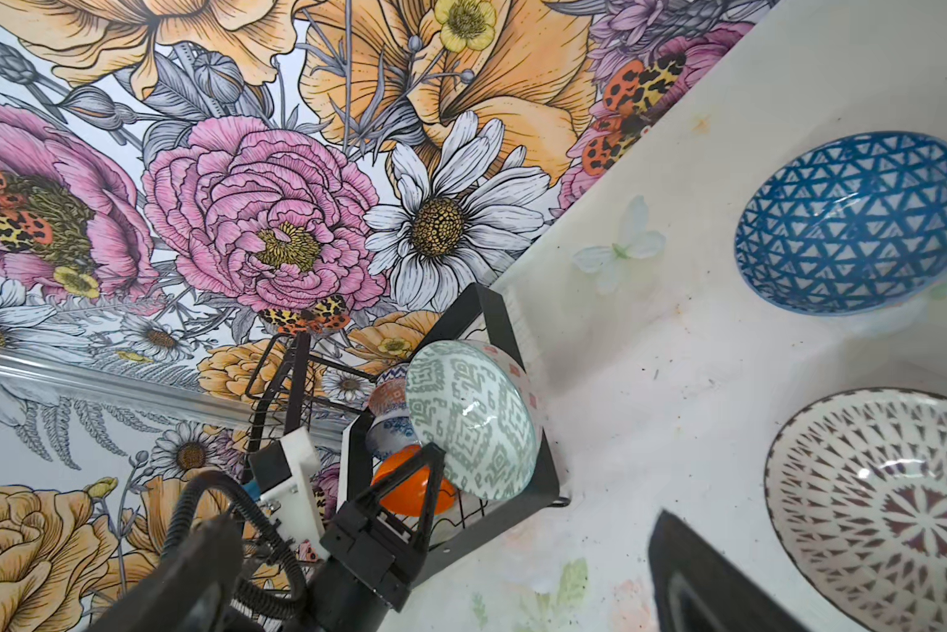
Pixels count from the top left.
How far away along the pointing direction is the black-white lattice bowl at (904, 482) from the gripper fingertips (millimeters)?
113 mm from the fingertips.
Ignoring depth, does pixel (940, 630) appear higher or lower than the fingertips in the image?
In the image, pixel (940, 630) appears lower than the fingertips.
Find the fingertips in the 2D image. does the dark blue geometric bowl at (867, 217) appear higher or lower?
The dark blue geometric bowl at (867, 217) is higher in the 2D image.
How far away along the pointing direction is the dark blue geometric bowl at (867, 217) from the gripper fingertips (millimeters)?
225 mm from the fingertips.
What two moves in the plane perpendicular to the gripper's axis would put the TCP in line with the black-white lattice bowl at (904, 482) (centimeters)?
The gripper should go 27.1 cm right and 11.3 cm down.
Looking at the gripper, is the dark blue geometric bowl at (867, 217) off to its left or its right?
Going by the photo, right.
